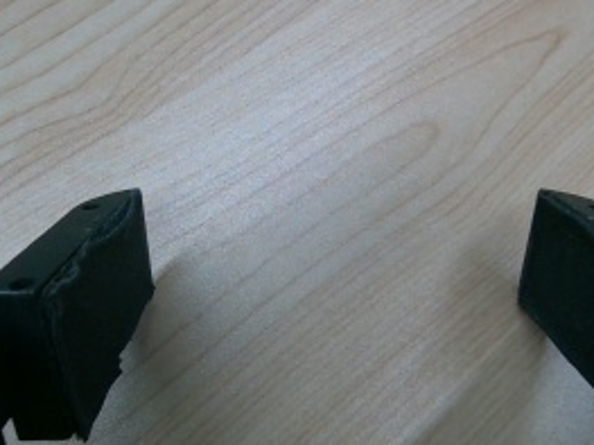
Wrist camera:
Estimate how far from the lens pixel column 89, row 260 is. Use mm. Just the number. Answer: 70
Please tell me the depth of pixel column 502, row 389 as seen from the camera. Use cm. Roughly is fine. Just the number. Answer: 9
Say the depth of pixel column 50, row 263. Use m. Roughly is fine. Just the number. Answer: 0.07
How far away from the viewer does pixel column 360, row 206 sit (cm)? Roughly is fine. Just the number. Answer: 11
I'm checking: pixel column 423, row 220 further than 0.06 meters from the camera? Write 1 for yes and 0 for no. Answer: 1
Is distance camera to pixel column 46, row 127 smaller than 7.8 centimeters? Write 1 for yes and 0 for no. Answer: 0
